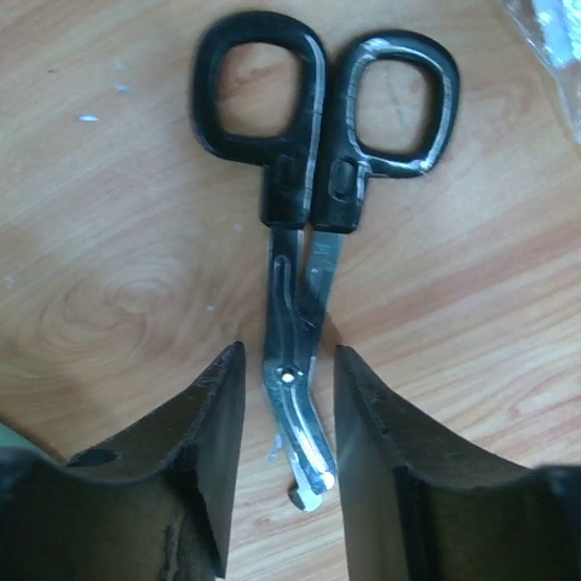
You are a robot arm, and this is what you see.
* **fingers to the scissors at (317, 164) forward along the gripper's axis:** 24 millimetres
* **sideways move to the scissors at (317, 164):** 7 millimetres to the right
